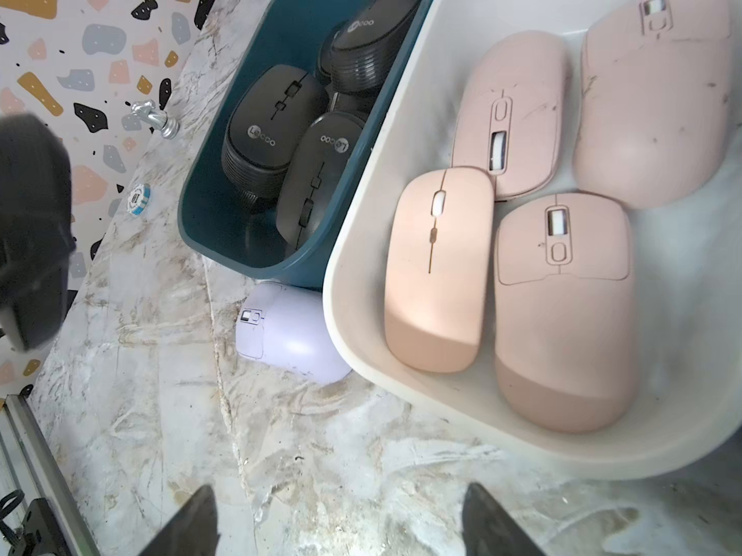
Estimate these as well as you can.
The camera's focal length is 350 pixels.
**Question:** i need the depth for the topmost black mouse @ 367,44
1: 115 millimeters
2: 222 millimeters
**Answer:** 2

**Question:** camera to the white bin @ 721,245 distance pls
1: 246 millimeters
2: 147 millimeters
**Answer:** 2

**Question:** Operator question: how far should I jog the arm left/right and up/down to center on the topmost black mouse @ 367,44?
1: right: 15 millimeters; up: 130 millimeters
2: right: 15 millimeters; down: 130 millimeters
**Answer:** 1

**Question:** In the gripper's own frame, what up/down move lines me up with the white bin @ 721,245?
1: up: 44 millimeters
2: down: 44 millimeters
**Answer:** 1

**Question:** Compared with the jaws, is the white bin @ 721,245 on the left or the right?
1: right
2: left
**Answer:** 1

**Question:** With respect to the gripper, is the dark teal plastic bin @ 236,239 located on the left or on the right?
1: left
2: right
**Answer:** 1

